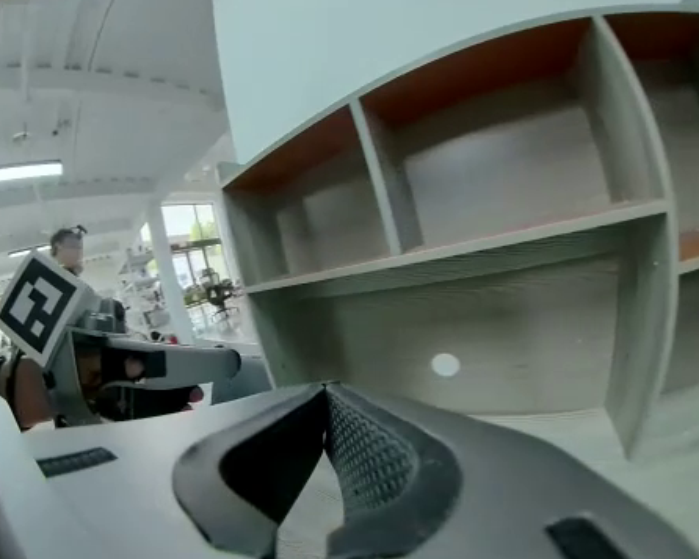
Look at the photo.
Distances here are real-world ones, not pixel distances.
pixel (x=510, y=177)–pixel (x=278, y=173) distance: 0.400 meters
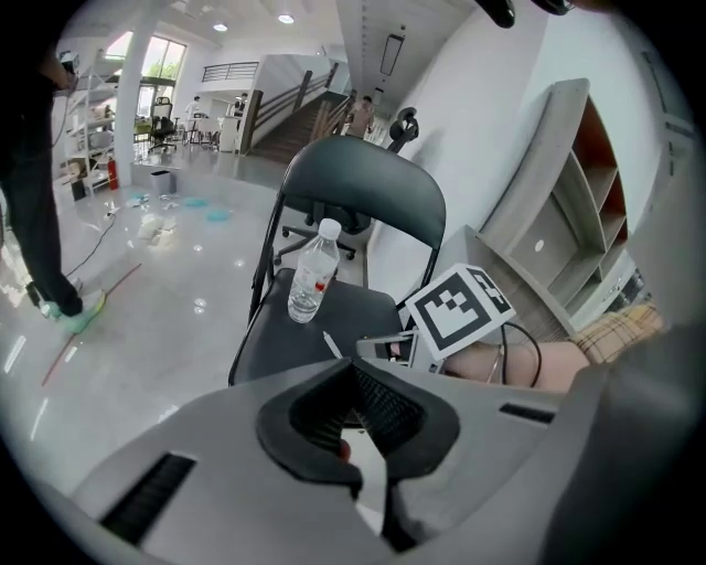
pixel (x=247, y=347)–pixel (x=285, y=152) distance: 3.675 meters
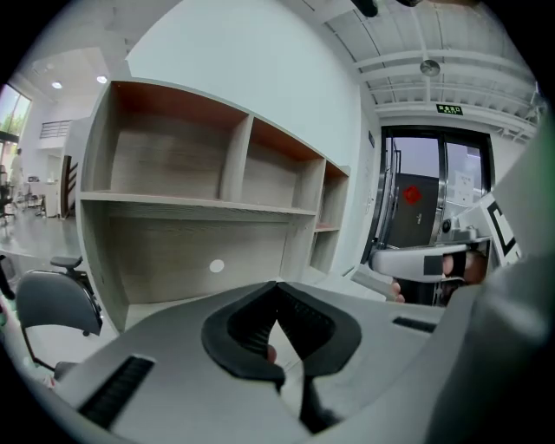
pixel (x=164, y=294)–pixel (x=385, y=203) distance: 2.605 meters
